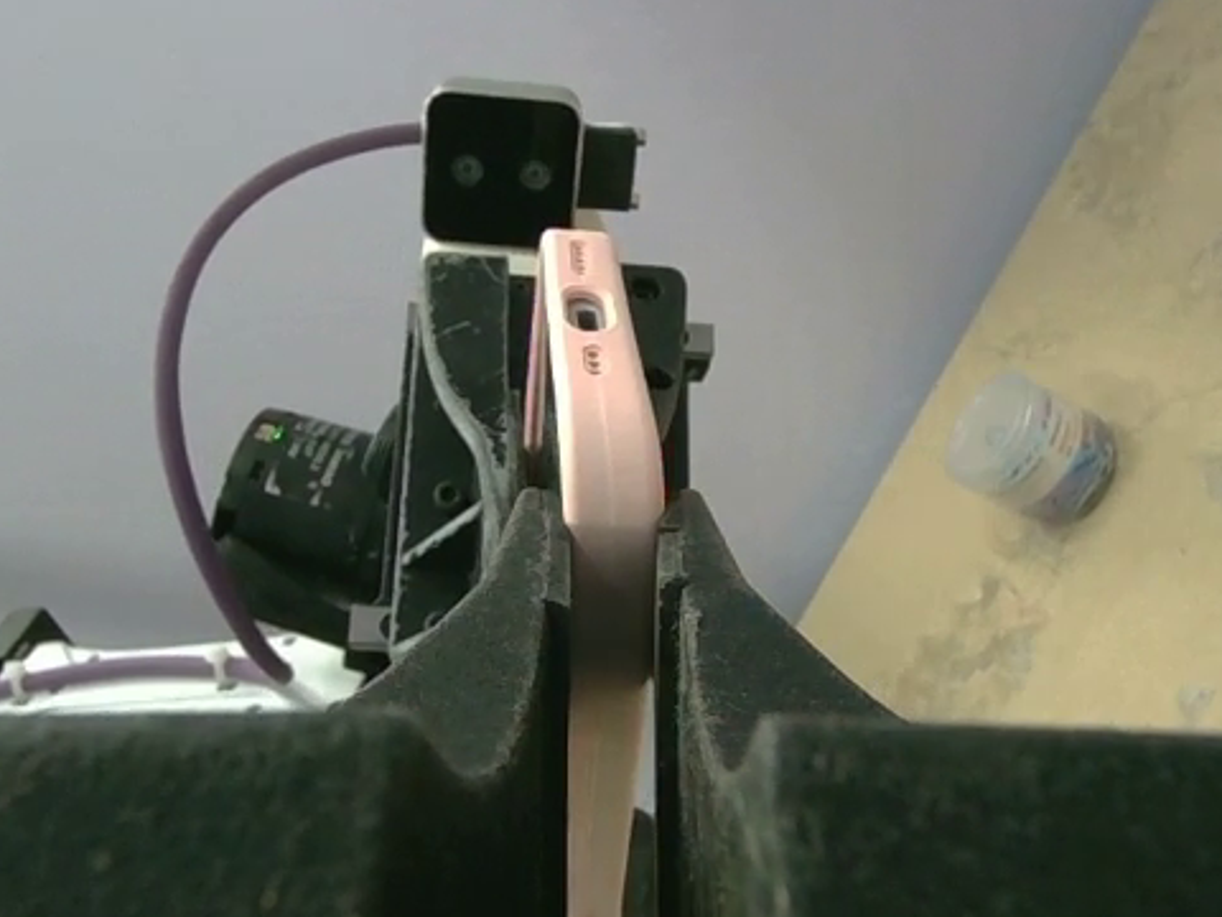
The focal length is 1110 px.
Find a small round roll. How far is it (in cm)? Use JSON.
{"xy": [1032, 449], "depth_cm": 49.6}
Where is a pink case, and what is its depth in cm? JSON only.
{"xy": [602, 411], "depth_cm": 13.2}
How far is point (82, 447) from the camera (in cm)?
70.3
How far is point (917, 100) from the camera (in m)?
0.716
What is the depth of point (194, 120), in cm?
67.4
